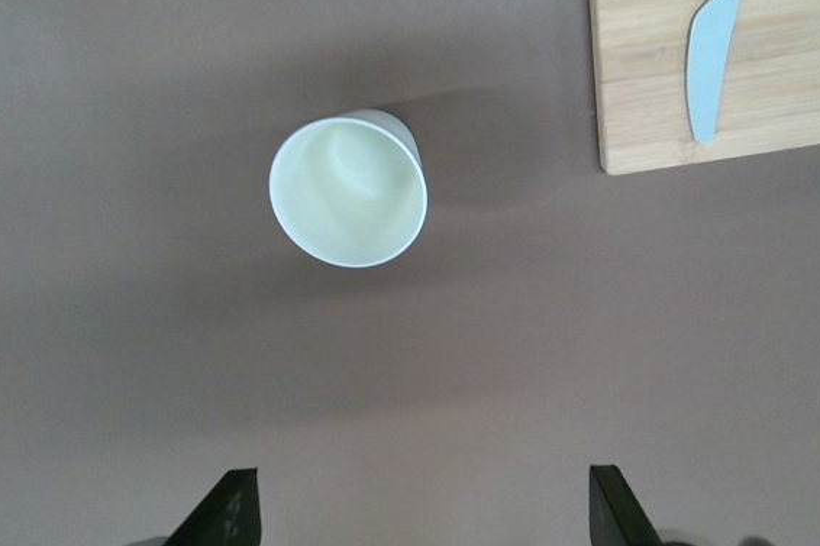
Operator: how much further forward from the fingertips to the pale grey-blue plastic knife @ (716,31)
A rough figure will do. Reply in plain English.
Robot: Depth-wise, along the approach, the pale grey-blue plastic knife @ (716,31) lies in front of the fingers by 159 millimeters.
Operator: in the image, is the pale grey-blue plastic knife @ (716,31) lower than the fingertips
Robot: No.
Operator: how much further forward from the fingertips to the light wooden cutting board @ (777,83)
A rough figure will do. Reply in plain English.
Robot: Depth-wise, along the approach, the light wooden cutting board @ (777,83) lies in front of the fingers by 168 millimeters.
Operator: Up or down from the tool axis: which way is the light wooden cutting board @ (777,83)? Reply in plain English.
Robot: To aim directly at the light wooden cutting board @ (777,83), the end effector must shift, in its own frame, up.
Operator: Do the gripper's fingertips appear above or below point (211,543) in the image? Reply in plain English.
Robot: In the image, the gripper's fingertips are above point (211,543).
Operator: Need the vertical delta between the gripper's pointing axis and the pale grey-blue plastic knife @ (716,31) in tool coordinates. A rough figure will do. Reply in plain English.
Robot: In the eye-in-hand camera, the up/down gap between the gripper's aim and the pale grey-blue plastic knife @ (716,31) is 174 millimeters up.
